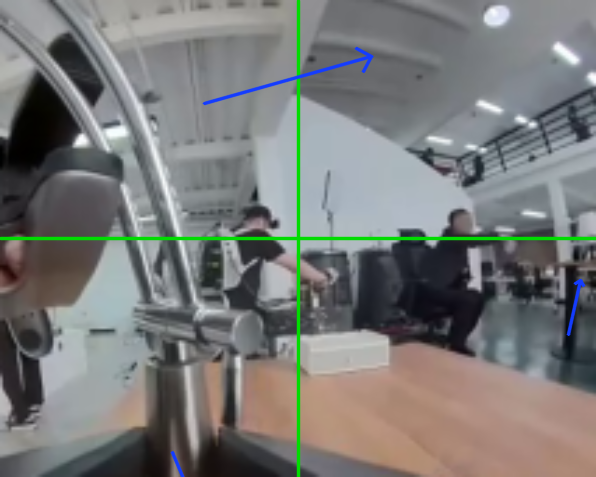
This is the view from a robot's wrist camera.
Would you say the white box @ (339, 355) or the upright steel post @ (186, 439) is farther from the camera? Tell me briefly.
The white box is the more distant one.

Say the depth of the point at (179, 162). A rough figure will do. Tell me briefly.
11 ft from the camera.

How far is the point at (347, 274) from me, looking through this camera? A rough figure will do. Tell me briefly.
About 10 ft from the camera.

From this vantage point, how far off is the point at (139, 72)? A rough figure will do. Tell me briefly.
Around 6 ft.

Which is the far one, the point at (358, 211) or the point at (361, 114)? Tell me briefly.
The point at (361, 114) is deeper.

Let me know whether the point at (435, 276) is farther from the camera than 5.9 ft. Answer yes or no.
yes

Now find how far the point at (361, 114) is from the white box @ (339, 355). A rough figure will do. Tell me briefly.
It comes to 27 ft.

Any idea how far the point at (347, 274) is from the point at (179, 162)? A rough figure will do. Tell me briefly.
roughly 9 ft

